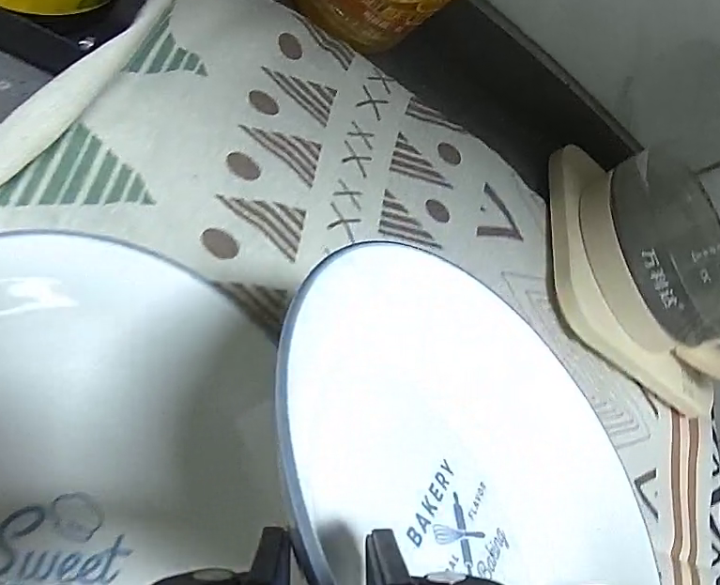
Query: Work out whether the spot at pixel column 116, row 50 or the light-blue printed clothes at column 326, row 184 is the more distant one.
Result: I don't see any light-blue printed clothes in this image.
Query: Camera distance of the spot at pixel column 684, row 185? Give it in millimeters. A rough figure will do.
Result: 405mm
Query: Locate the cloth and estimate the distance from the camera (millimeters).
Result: column 341, row 167, 363mm
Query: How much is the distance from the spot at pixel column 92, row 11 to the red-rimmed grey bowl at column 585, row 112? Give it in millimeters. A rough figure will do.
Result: There isn't a red-rimmed grey bowl in this view.
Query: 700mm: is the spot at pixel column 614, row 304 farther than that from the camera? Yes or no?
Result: No
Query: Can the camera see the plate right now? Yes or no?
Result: Yes
